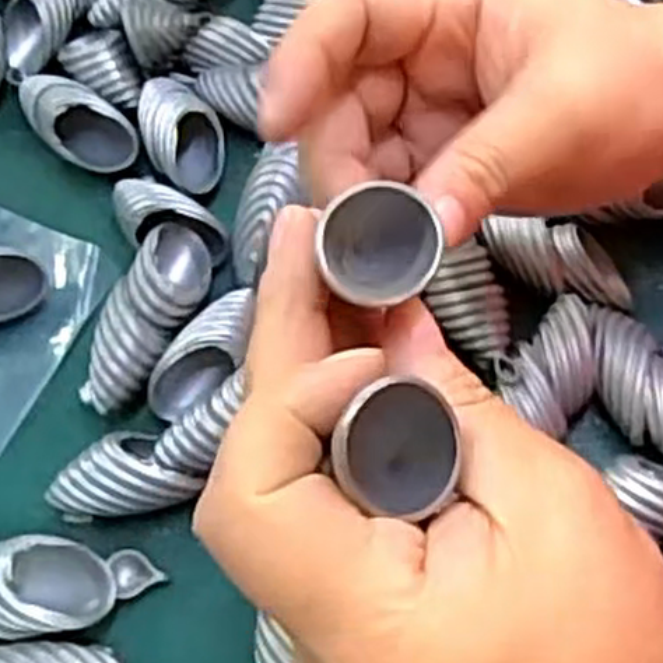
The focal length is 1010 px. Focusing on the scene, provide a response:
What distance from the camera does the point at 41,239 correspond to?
386 mm

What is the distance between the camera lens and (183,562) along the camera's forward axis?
1.090 ft

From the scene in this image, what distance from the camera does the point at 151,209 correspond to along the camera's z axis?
36.1cm

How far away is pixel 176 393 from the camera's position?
34.3 cm

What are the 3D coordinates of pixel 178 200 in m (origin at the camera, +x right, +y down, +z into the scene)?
(-0.054, -0.048, 0.369)

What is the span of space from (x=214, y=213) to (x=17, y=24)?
125mm

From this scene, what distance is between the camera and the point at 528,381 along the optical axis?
1.048ft

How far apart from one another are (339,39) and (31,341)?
0.186 metres

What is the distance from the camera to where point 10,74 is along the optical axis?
0.412 metres

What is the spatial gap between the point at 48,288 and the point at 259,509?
0.221m

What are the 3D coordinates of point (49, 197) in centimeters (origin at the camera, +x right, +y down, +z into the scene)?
(-10.4, -5.1, 39.4)

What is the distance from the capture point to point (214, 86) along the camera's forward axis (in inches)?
15.31

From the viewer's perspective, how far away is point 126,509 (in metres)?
0.329

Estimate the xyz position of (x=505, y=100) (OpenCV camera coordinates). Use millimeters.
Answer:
(44, -59, 248)

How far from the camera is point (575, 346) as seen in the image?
326 mm
